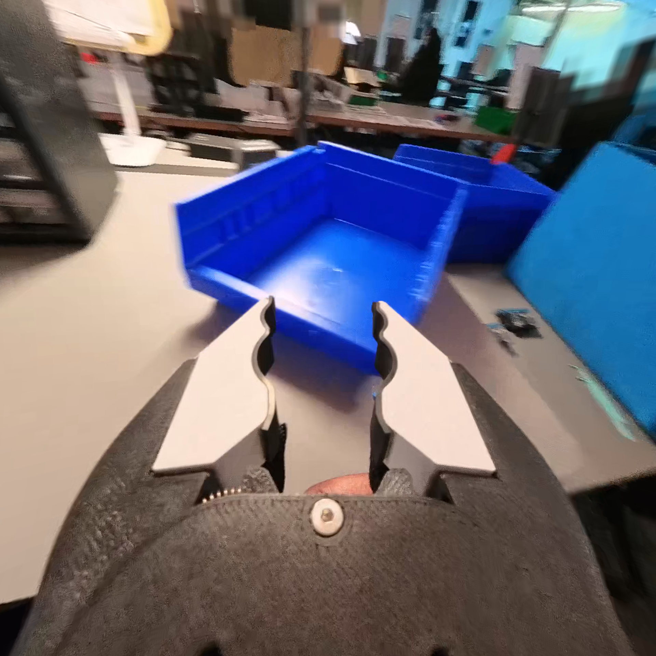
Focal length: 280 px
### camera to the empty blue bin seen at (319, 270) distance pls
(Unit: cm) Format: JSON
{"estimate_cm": 35.9}

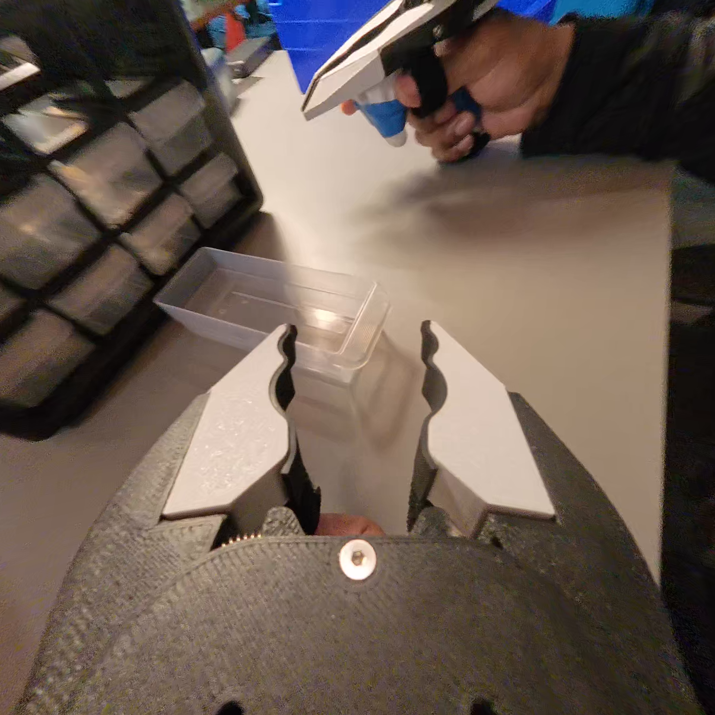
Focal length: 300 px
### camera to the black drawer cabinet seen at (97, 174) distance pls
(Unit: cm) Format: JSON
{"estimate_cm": 18.1}

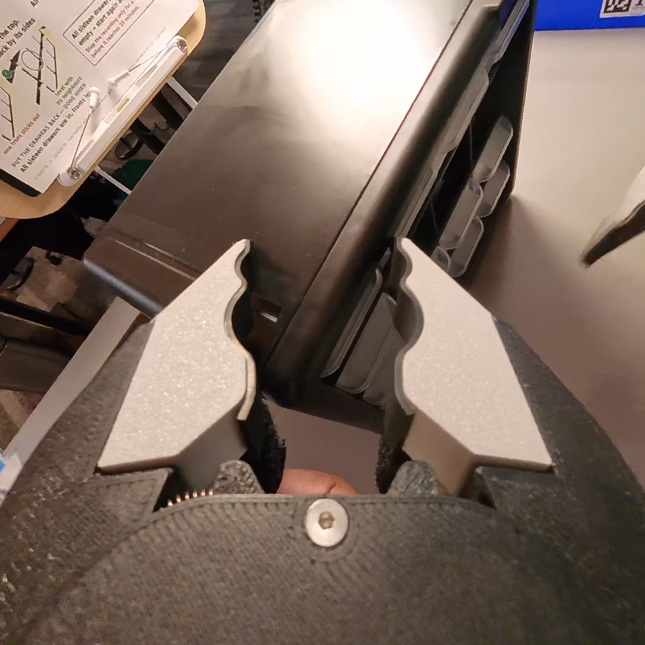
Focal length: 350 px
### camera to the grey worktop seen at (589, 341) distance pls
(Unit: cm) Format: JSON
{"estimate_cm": 27.9}

